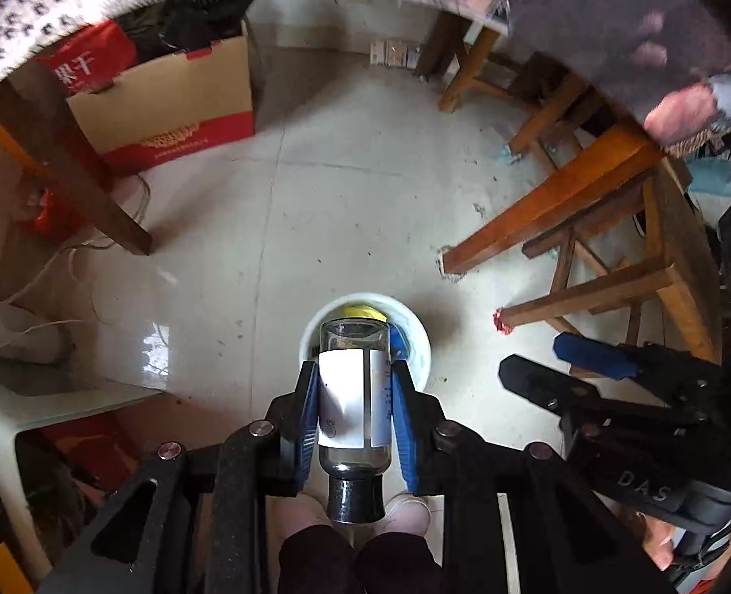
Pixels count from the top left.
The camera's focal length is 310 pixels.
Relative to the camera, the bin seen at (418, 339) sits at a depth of 0.435 m.
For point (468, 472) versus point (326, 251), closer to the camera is point (468, 472).
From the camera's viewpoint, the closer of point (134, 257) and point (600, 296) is point (600, 296).
